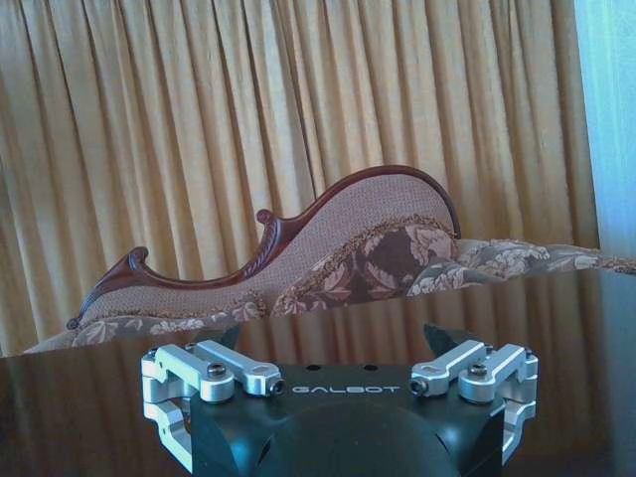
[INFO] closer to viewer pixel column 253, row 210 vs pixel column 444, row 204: pixel column 444, row 204
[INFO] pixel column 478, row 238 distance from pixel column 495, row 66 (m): 0.95
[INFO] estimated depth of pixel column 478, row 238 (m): 2.20
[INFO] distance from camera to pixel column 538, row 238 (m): 2.19
